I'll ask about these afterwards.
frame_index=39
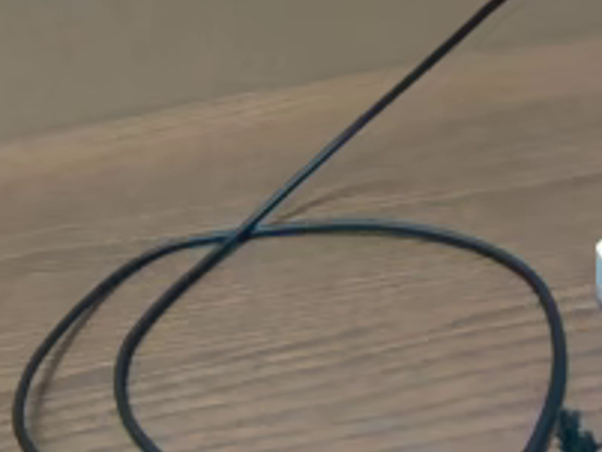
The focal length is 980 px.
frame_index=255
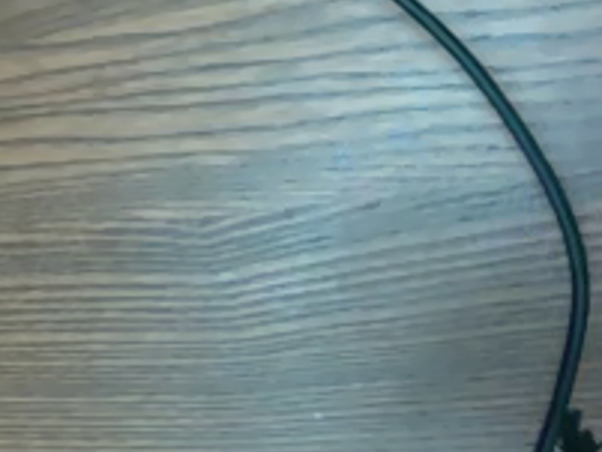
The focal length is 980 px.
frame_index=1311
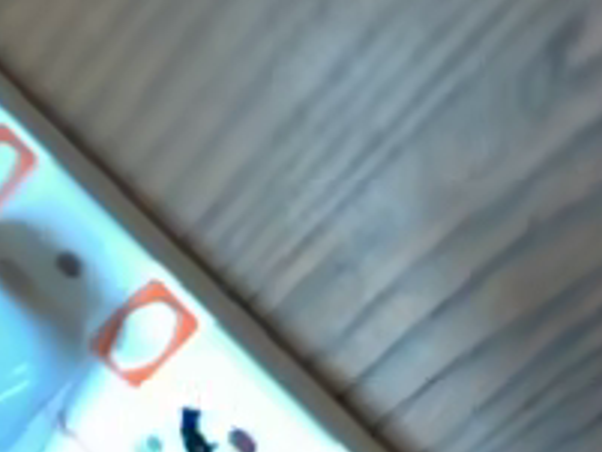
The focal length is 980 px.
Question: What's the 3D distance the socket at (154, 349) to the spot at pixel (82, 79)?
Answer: approximately 74 millimetres

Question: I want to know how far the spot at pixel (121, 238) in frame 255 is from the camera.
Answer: approximately 345 millimetres

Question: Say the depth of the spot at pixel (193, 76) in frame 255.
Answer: approximately 336 millimetres

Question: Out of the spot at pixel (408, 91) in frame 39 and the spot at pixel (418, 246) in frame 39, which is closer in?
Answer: the spot at pixel (418, 246) in frame 39

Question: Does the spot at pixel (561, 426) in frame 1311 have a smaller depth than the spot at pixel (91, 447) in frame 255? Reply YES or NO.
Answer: YES

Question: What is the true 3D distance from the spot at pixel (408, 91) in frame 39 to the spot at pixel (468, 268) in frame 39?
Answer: approximately 191 millimetres

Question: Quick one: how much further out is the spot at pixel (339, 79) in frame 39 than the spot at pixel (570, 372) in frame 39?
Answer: approximately 250 millimetres

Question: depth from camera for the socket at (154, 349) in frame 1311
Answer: approximately 220 millimetres

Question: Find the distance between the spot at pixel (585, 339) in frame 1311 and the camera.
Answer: approximately 219 millimetres

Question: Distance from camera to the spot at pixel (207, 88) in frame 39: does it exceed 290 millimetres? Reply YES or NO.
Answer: YES

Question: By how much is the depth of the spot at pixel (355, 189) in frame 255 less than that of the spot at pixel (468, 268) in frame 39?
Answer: 116 millimetres

